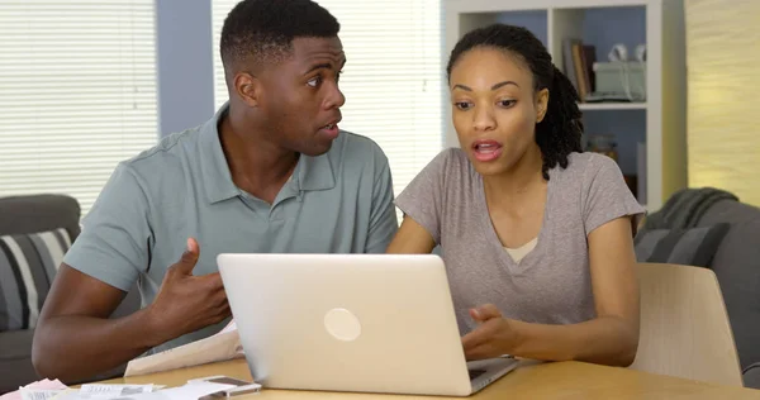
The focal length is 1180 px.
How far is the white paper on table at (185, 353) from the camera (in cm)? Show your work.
Endpoints: (124, 376), (237, 330)
Physical size: about 19.1 cm
Apparent size = sqrt((237 - 124)^2 + (376 - 330)^2) = 122 px
Depth = focal length * physical size / apparent size = 1180 * 19.1 / 122 = 184.7 cm
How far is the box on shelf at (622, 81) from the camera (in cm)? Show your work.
Endpoints: (595, 81), (645, 81)
Physical size: about 19.9 cm
Apparent size = 645 - 595 = 50 px
Depth = focal length * physical size / apparent size = 1180 * 19.9 / 50 = 469.6 cm
